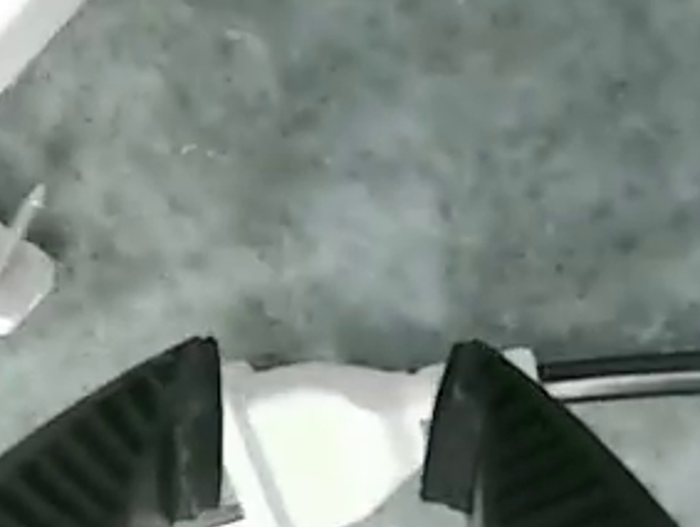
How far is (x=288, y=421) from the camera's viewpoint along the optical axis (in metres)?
0.147

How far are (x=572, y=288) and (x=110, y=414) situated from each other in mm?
61

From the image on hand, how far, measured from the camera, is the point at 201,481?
122 millimetres

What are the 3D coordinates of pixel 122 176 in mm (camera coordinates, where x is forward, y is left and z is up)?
(154, 32, 12)

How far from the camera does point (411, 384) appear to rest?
14.7cm

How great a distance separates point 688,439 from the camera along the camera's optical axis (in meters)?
0.144

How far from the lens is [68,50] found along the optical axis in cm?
15.0

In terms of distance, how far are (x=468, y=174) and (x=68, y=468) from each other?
0.208 feet

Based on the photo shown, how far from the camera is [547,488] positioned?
0.348ft

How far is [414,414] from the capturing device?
0.145m

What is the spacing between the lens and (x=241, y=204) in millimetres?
151

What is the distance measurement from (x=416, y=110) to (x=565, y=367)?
3.7 centimetres

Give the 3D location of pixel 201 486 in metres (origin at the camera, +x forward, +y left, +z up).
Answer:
(0.123, 0.016, -0.024)

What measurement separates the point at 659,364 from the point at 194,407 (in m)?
0.057

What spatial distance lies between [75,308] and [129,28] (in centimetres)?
4.2

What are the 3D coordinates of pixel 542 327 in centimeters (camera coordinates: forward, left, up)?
(14.6, -2.4, -0.8)

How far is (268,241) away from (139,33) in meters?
0.033

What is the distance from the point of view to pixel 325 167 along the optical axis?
0.481ft
